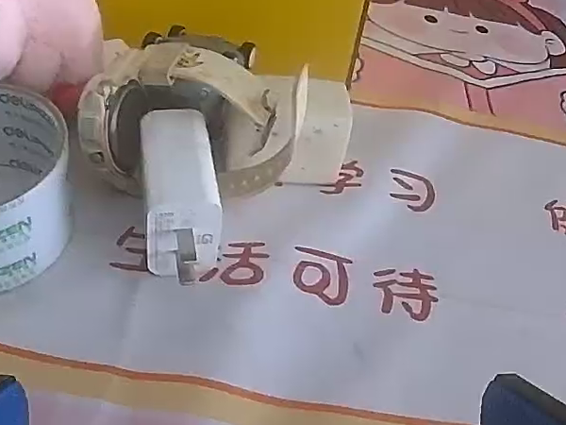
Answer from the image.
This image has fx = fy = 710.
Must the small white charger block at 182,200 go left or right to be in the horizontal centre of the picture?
right

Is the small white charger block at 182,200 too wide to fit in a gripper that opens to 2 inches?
no

